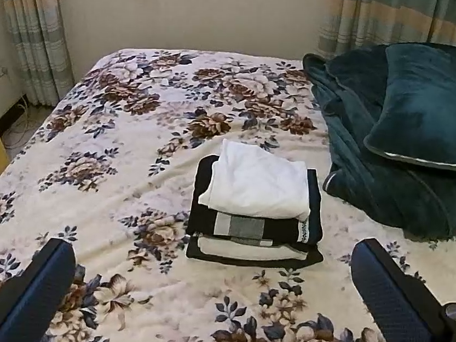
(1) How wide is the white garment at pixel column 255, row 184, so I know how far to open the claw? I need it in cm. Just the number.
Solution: 21.9
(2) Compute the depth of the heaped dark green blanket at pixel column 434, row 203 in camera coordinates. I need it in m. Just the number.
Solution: 0.728
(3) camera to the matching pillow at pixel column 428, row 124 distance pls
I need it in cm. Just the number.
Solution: 77.7
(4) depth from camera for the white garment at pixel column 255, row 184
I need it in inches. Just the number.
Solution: 28.5
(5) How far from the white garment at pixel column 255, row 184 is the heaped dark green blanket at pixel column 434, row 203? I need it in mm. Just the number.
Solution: 484
